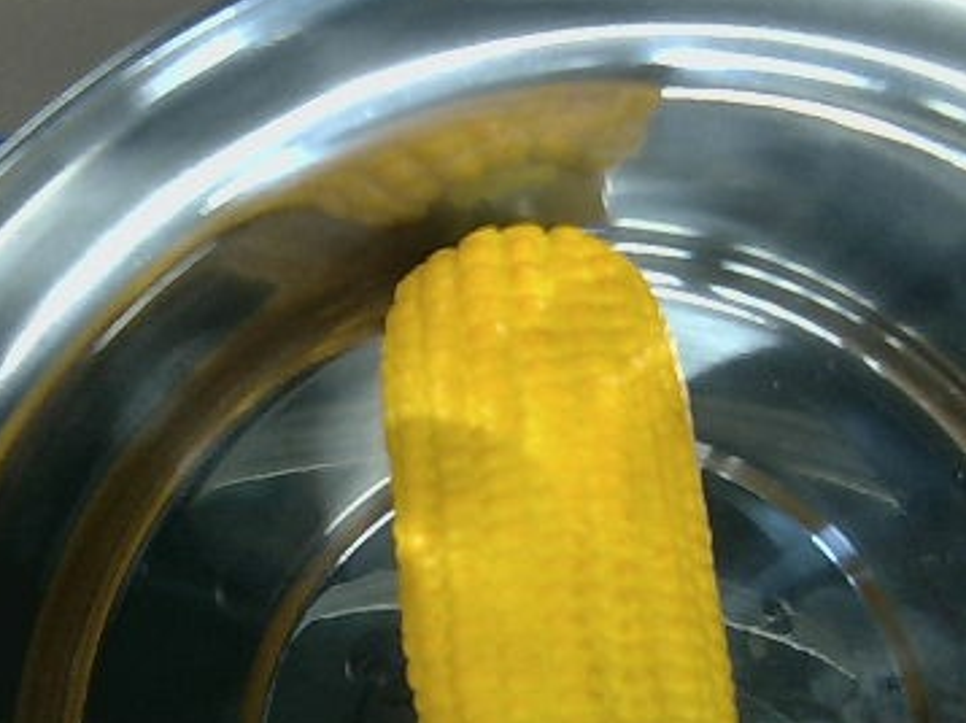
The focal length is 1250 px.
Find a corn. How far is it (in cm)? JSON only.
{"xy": [557, 578], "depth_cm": 18.2}
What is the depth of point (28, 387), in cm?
16.0
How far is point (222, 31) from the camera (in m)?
0.15
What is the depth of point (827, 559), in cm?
24.8
